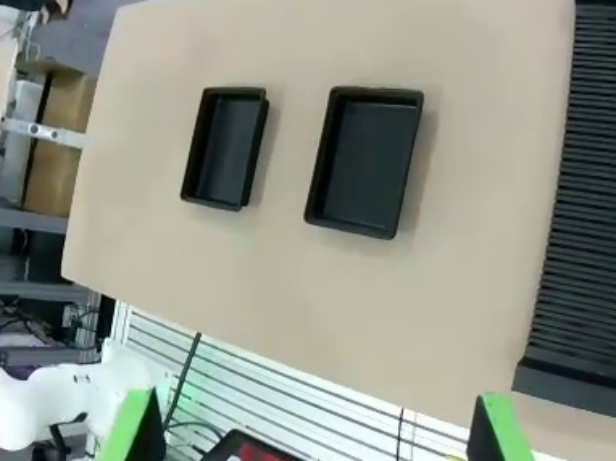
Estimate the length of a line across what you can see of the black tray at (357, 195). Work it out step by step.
Physical size ≈ 12.6 cm
Edges: (317, 148), (408, 166)
Size in the image = √((408 - 317)² + (166 - 148)²) = 93 px
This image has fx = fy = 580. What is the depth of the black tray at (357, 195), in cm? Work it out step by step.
Distance = focal length · physical size / size in the image = 580 · 12.6 / 93 = 78.6 cm
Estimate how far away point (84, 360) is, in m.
2.293
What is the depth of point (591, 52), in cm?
57.6
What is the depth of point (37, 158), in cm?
237.9
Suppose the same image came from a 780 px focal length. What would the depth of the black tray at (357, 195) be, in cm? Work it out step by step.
Distance = focal length · physical size / size in the image = 780 · 12.6 / 93 = 105.7 cm
